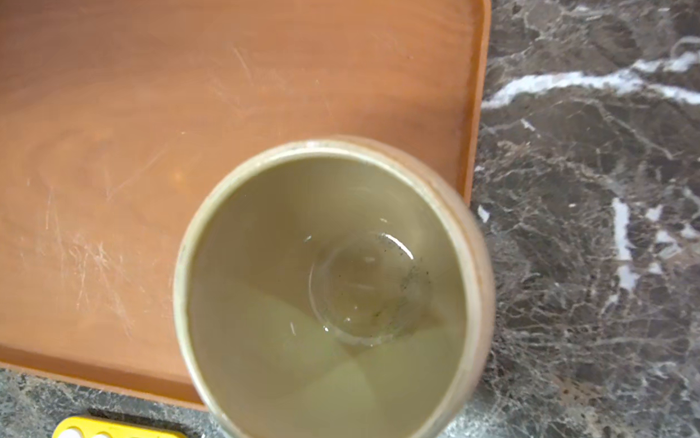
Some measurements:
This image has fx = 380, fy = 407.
Q1. what depth is the surface at <534, 27> at
Give it in inches.
A1. about 7.3 inches

Q2. Using depth, how far is the surface at <287, 89> from the surface at <490, 119>? Give it in inches.
A2. about 4.0 inches

Q3. From where the camera stands, is the surface at <287, 89> or the surface at <513, 321> closer?
A3. the surface at <513, 321>

Q4. How long would a straight line from the surface at <513, 321> to the surface at <125, 145> be? Give it in inches.
A4. about 8.9 inches

Q5. Work out how far the surface at <612, 168> is from the camera's viewpoint. Give it in inches.
A5. about 6.8 inches

Q6. Does the surface at <522, 170> lie farther from the camera than the surface at <125, 145>? Yes or no?
A6. no

Q7. How far away does the surface at <490, 119> sit from the point where this was shot? Give it in inches.
A7. about 7.3 inches

Q8. Estimate, in the real 3D scene, the distance from the surface at <522, 170> to the surface at <612, 168>. Give it in inches.
A8. about 1.5 inches

